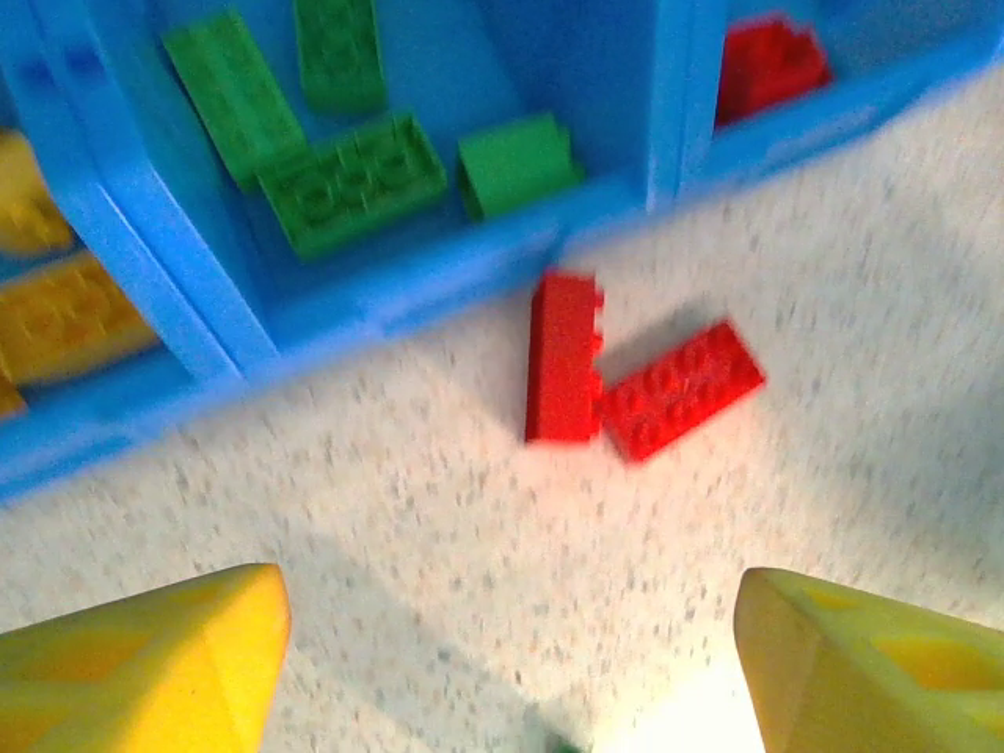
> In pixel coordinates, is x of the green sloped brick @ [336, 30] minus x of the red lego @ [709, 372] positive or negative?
Negative
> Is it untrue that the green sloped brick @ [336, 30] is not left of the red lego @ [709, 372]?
Yes
